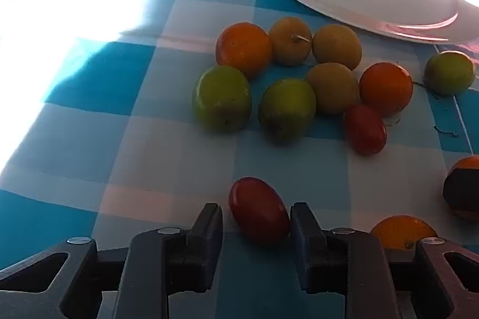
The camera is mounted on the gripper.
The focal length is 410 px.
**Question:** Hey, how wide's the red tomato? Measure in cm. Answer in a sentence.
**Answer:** For the red tomato, the width is 2.0 cm.

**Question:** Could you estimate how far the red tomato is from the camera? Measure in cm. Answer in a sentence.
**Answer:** The red tomato sits 15.4 cm from the camera.

